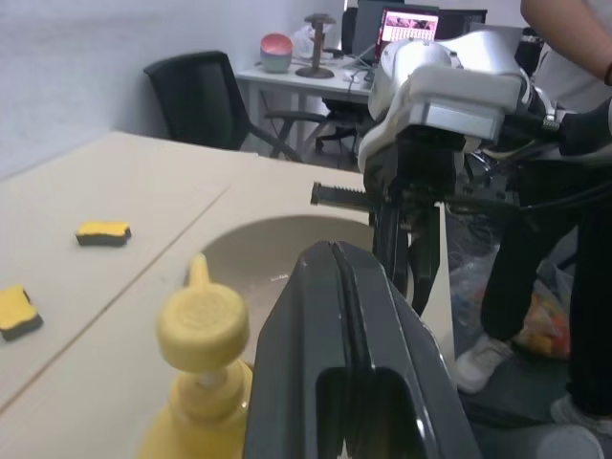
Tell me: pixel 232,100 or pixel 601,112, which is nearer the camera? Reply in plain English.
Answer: Of the two, pixel 232,100 and pixel 601,112, the one nearest the camera is pixel 601,112.
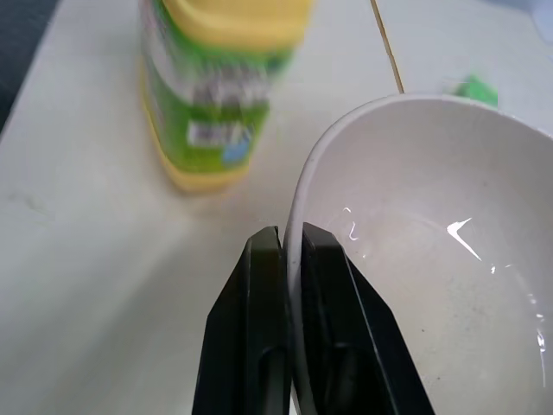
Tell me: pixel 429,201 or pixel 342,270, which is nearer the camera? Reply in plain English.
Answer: Of the two, pixel 429,201 and pixel 342,270, the one nearest the camera is pixel 342,270.
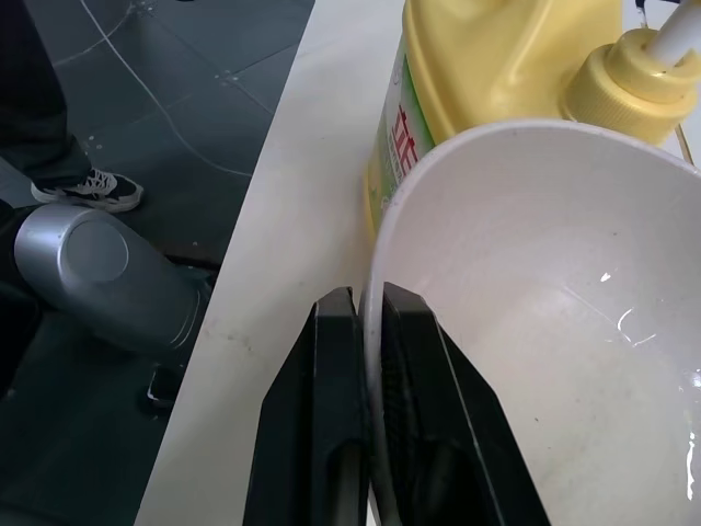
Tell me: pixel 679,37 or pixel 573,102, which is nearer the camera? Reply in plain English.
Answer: Of the two, pixel 679,37 and pixel 573,102, the one nearest the camera is pixel 679,37.
